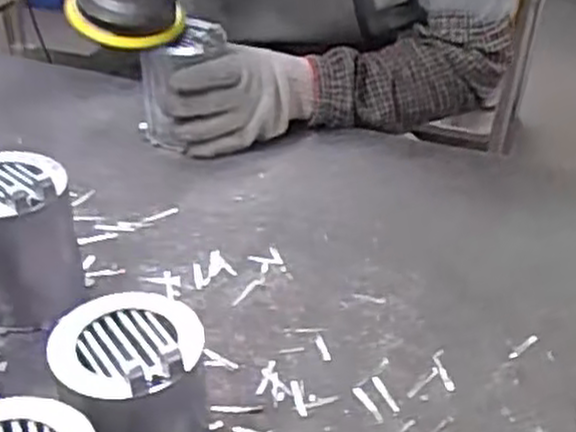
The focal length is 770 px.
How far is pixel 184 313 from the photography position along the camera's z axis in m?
0.486

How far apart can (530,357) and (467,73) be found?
1.346 feet

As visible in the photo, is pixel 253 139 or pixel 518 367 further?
pixel 253 139

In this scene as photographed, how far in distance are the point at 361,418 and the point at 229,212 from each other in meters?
0.284

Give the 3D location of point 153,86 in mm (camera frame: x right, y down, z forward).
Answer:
(-139, -133, 835)

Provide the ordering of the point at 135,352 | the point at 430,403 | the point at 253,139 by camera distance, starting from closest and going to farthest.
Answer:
the point at 135,352 → the point at 430,403 → the point at 253,139

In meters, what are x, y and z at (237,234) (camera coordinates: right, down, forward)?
(-0.047, 0.018, 0.741)

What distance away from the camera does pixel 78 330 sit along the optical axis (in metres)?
0.466

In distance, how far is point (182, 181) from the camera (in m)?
0.827

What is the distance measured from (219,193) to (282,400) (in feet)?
0.941

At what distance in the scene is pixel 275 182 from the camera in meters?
0.819

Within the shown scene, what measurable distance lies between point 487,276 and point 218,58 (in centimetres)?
35.3

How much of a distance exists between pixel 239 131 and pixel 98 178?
0.501 feet

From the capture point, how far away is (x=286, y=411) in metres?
0.561

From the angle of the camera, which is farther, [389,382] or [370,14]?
[370,14]

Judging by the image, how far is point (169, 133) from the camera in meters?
0.840

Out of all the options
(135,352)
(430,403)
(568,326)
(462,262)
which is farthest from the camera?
(462,262)

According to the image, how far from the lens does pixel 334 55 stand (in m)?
0.895

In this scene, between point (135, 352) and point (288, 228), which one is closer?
point (135, 352)

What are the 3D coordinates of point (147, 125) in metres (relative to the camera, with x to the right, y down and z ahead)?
(-0.153, -0.098, 0.880)

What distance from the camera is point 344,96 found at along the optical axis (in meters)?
0.889

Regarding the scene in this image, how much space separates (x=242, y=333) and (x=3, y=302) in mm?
191

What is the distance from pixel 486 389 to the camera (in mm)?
574
